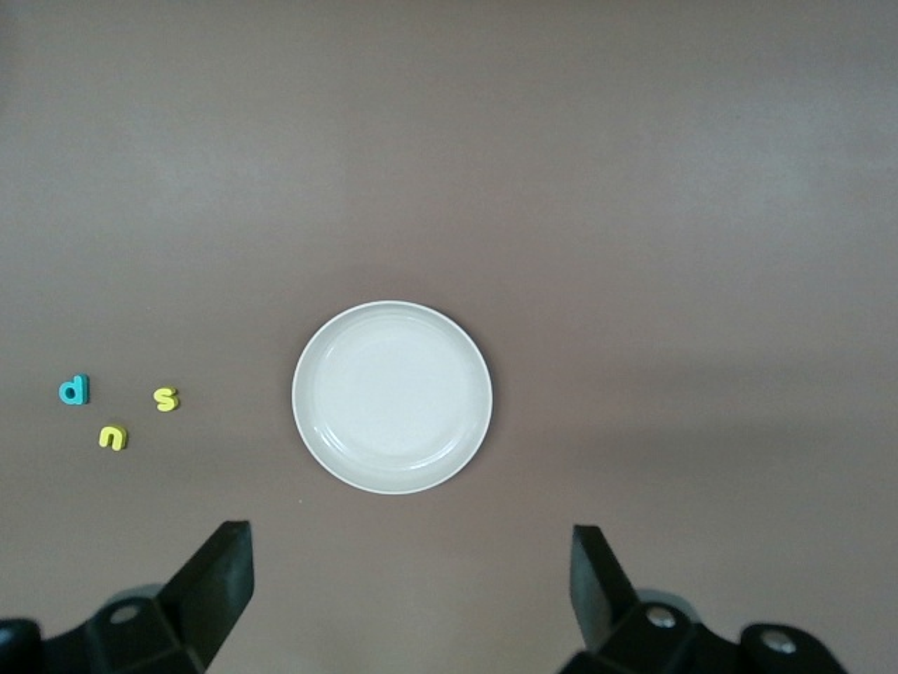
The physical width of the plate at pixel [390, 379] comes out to 19.9 centimeters.
